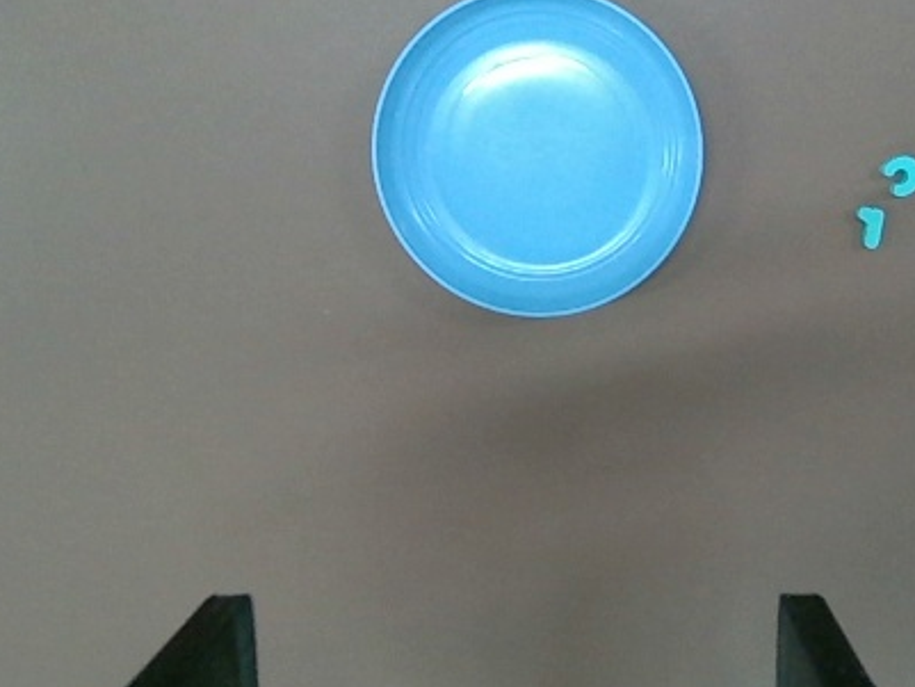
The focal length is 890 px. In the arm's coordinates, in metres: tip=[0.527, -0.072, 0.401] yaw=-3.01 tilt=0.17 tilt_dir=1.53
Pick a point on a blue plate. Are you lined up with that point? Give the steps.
Blue plate: pixel (539, 144)
Going straight down, the gripper lands at: (577, 216)
Offset right in the image ~ -0.022 m
Offset up in the image ~ 0.044 m
Image right, in the arm's axes = (cos(yaw), sin(yaw)) = (cos(-3.01), sin(-3.01)) = (-0.991, -0.131)
Image up, in the arm's axes = (-sin(yaw), cos(yaw)) = (0.131, -0.991)
Move = offset right * image right + offset up * image up = -0.022 * (-0.991, -0.131) + 0.044 * (0.131, -0.991) = (0.028, -0.041) m
Goal = tip + move = (0.527, -0.072) + (0.028, -0.041) = (0.555, -0.113) m
Distance to move = sqrt(0.028**2 + (-0.041)**2) = 0.050 m
Lined up (within 0.02 m)? 0.050 >= 0.02, so no
